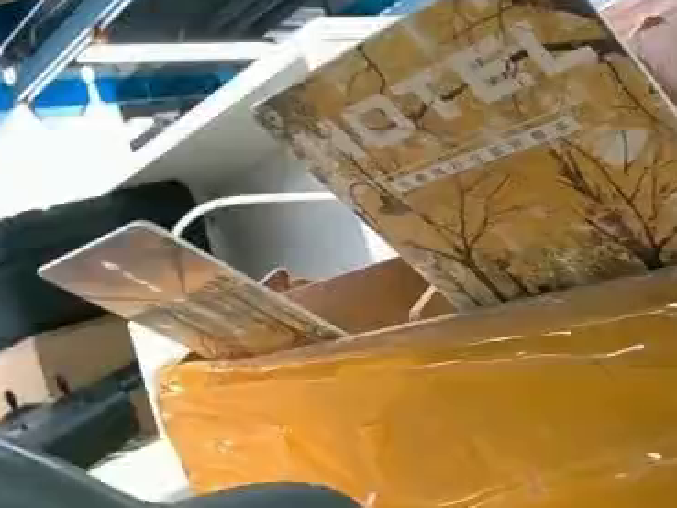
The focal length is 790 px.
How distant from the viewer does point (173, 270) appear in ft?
0.491

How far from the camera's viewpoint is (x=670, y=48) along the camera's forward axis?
0.215m

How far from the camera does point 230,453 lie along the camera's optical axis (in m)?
0.187

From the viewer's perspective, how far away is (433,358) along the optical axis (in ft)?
0.431

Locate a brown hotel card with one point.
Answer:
(516,143)

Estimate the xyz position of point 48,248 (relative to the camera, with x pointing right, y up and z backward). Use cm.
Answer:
(-25.6, 0.6, -69.9)

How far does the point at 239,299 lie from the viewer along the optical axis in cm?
15.5

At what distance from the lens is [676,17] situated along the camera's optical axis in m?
0.213

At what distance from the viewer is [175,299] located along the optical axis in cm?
16.2

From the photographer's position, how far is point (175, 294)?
159 millimetres

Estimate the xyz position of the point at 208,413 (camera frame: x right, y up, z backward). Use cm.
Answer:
(-3.1, -3.7, -18.9)
